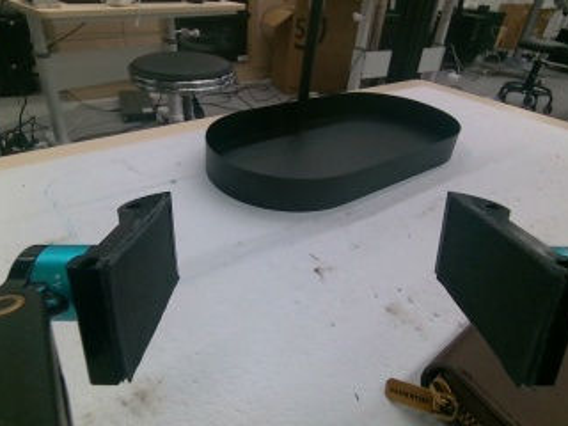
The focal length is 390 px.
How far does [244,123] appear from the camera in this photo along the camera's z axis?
397mm

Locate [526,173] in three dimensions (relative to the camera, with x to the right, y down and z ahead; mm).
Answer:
(258, -43, 415)

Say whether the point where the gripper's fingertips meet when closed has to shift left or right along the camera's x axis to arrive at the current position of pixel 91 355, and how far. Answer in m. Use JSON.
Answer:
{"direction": "left", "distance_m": 0.045}

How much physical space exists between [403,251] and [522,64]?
433.9 cm

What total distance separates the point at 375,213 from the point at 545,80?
436.4cm

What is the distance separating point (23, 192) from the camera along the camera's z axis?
295 mm

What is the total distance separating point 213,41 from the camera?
259.7 cm

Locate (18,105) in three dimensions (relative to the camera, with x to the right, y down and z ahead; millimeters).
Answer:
(-1428, -578, 2003)

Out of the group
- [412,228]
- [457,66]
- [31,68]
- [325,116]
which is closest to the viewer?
[412,228]

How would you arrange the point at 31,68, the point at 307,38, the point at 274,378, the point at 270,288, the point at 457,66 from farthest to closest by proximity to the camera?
the point at 457,66 > the point at 31,68 > the point at 307,38 > the point at 270,288 > the point at 274,378

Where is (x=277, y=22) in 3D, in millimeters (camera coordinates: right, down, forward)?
(-42, -1257, 2518)

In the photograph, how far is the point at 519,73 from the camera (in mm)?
3647

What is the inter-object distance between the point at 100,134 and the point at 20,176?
1700mm

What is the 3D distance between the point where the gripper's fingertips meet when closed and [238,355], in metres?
0.104

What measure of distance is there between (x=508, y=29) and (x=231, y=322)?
14.400 ft

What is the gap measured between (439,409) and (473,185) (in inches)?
10.70

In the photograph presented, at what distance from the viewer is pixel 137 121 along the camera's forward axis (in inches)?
78.62

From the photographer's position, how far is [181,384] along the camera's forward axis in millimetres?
174

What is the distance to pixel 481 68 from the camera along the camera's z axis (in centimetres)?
369.6

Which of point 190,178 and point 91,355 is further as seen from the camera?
point 190,178

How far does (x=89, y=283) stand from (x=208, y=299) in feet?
0.505

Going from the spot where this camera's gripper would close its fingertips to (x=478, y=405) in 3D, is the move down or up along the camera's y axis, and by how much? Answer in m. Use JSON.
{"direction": "down", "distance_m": 0.067}

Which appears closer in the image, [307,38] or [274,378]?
[274,378]

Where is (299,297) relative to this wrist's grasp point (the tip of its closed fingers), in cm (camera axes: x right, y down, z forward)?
(0.2, 4.3, 11.3)

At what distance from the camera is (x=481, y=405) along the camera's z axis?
0.148 meters

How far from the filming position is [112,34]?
68.28 inches
